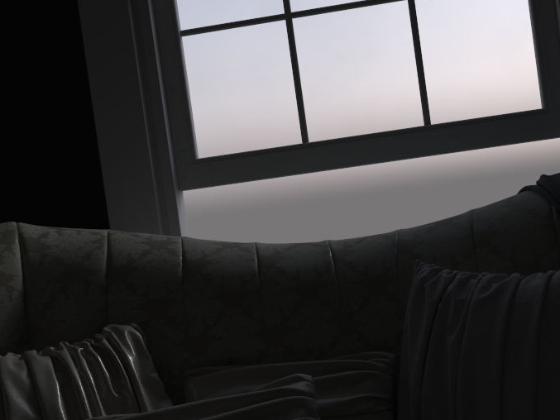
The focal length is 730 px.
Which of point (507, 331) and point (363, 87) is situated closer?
point (507, 331)

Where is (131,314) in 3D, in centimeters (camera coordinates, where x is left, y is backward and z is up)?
(39, -196, -28)

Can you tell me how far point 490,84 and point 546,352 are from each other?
126 centimetres

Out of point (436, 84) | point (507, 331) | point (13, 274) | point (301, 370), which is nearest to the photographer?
point (507, 331)

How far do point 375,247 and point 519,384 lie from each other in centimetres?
65

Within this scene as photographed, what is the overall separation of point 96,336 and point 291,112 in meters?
1.11

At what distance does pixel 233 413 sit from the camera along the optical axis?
5.06 feet

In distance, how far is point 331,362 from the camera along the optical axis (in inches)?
70.3

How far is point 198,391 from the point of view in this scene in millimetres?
1814

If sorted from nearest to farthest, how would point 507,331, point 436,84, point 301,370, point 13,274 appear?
point 507,331 → point 301,370 → point 13,274 → point 436,84

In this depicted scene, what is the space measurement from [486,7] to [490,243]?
0.99 meters

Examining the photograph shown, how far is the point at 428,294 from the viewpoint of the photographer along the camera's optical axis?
5.60 ft

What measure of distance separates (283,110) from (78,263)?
0.95 meters

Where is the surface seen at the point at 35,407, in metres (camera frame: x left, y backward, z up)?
(0.54, -1.64, -0.43)

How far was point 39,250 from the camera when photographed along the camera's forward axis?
6.60 ft

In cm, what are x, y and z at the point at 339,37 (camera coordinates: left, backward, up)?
(-21, -256, 60)

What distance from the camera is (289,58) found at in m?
2.58

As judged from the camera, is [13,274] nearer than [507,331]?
No

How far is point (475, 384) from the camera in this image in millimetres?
1525

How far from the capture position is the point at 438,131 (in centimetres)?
248

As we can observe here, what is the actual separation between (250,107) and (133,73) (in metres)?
0.41

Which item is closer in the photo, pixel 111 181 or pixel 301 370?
pixel 301 370

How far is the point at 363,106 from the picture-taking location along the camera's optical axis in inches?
100
